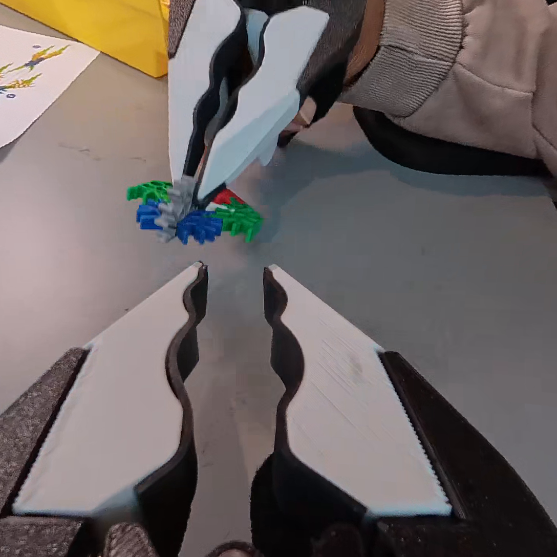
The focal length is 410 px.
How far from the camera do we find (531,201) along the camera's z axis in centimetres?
34.4

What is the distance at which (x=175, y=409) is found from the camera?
77mm

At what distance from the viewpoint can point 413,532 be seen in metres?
0.060

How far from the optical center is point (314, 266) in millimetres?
255

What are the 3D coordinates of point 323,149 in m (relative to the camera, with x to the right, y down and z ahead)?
(0.032, -0.100, 0.345)

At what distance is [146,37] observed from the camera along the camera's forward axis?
0.346m

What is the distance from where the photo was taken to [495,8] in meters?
0.311

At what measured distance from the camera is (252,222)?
7.92 inches

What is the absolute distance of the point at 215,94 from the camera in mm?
198

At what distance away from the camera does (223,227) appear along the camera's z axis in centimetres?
19.8
